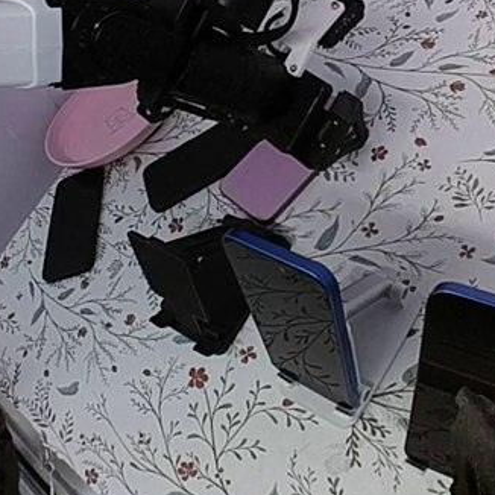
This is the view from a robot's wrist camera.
1. Tell me which way, left or right, the TCP should go for the pink phone seen at (266,179).
Right
2. Tell me the gap between the fingertips and the black phone stand seen at (189,271). A rough figure will do.
255 millimeters
3. How far left or right should I steer the arm to line up with the white stand seen at (381,319)? A rough figure will do.
Right 113 millimeters
4. Report the distance the white stand seen at (381,319) lies ahead of the fingertips along the gripper's heading. A rough figure will do.
216 millimeters
